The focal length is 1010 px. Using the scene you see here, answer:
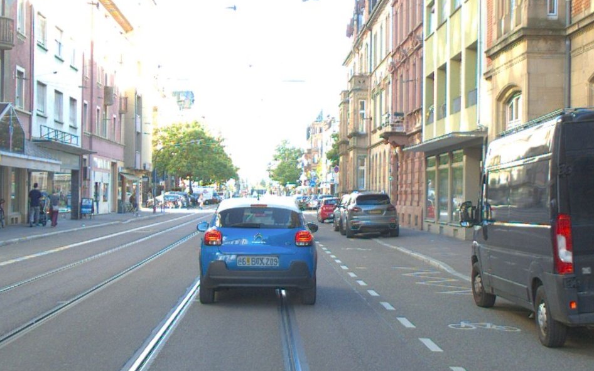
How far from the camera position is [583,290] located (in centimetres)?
1044

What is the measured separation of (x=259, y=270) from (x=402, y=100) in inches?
1582

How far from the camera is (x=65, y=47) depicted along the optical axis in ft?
180

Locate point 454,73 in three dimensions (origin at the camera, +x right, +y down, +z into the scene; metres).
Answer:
(5.92, -4.00, 38.13)

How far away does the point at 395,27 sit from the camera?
55.5m

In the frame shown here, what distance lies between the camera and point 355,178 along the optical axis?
68.7m

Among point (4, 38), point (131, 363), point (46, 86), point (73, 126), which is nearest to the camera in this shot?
point (131, 363)

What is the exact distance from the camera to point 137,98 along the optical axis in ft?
258

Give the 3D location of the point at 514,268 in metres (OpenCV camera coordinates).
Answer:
(2.77, 1.01, 12.93)

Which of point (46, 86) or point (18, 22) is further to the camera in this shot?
point (46, 86)

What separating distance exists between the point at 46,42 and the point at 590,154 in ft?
143

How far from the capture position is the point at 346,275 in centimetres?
1996

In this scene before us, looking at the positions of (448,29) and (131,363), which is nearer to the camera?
(131,363)

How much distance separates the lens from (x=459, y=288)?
58.7ft

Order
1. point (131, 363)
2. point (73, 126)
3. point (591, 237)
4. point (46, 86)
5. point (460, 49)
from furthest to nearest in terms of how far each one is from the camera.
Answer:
point (73, 126) → point (46, 86) → point (460, 49) → point (591, 237) → point (131, 363)

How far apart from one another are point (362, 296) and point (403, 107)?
121ft

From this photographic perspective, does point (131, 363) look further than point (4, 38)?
No

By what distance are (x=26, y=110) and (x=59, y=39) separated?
8.94 meters

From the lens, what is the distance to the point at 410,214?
48.5 metres

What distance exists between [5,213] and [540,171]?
3513 centimetres

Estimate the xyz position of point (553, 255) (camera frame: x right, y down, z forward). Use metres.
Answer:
(2.74, 0.72, 10.87)

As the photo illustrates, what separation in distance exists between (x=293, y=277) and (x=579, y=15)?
1213 centimetres

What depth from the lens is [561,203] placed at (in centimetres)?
1057
